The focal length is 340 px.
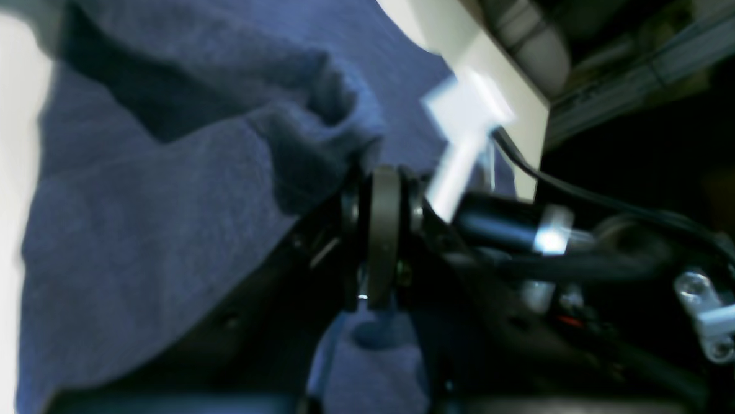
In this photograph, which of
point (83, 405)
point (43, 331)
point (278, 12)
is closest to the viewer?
point (83, 405)

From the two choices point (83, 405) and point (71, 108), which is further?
point (71, 108)

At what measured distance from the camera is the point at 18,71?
0.634 ft

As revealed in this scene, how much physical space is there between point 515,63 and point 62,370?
0.61 metres

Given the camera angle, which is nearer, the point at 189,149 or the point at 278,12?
the point at 189,149

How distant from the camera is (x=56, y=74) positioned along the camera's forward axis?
0.19m

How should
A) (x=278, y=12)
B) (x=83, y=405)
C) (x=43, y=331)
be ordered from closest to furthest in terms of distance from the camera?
1. (x=83, y=405)
2. (x=43, y=331)
3. (x=278, y=12)

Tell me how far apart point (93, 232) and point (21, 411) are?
0.08m

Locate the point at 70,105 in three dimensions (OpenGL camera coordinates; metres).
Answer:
(-0.162, 0.055, -0.188)

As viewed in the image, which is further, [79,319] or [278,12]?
[278,12]

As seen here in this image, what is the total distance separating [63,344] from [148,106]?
0.13 m

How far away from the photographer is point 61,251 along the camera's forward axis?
16.5cm

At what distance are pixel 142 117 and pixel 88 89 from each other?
0.03 meters

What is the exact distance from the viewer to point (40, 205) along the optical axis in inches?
6.74

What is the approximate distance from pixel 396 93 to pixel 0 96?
0.926ft

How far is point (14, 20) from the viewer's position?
0.20m

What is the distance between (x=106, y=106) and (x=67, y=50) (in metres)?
0.04

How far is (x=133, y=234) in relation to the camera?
0.18 m

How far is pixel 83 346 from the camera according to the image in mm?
158

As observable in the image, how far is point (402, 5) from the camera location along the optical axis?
40.9cm

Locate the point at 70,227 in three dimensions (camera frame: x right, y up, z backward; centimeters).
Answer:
(-14.5, -1.0, -16.9)

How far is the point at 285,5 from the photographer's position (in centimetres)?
30.0

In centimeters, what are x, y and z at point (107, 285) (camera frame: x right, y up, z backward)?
(-12.6, -3.8, -16.8)
